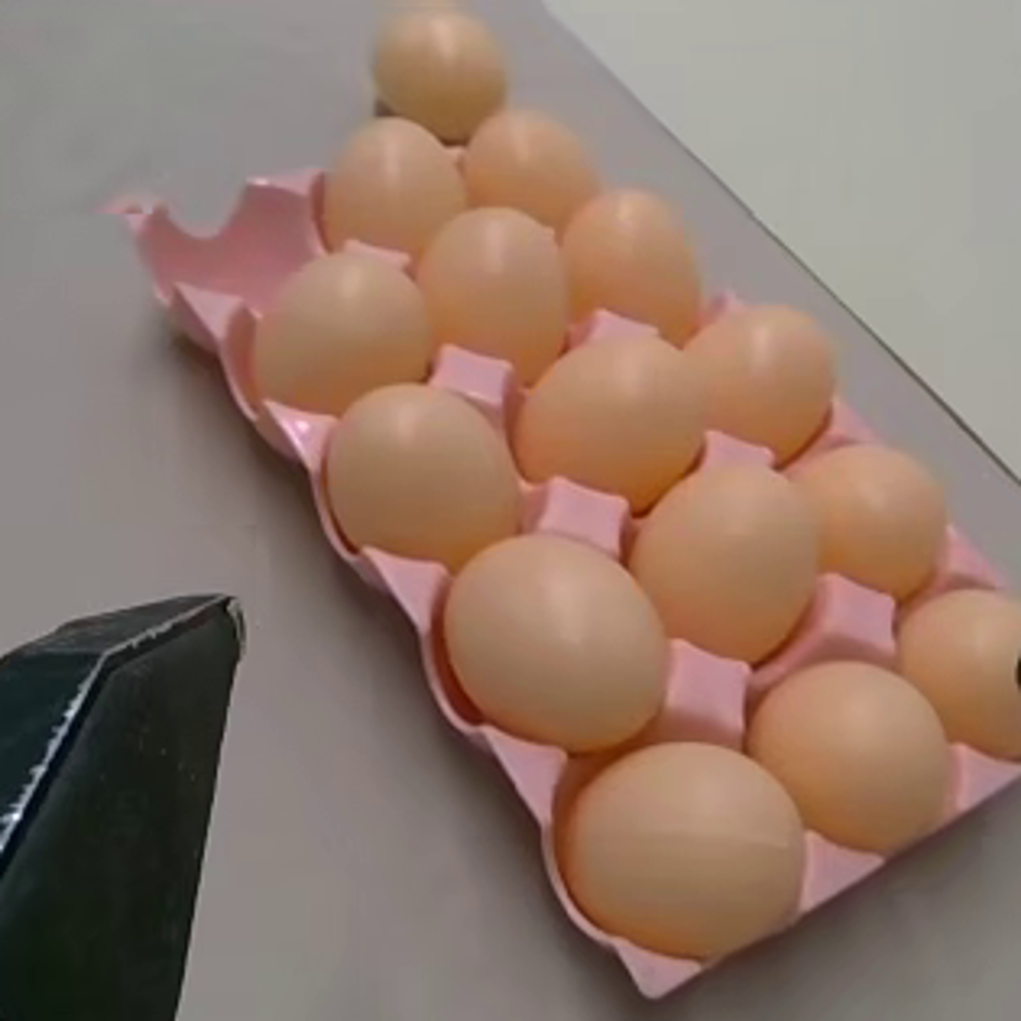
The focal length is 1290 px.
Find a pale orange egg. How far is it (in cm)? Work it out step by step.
Pixel: (679, 850)
Endpoints: (559, 850), (802, 850)
Size in pixels = 802 − 559 = 243 px
True size ≈ 4.3 cm
Distance from the camera = focal length × true size / size in pixels = 1290 × 4.3 / 243 = 22.8 cm
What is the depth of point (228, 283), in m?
0.34
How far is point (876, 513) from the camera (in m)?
0.28
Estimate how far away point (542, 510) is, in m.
0.27
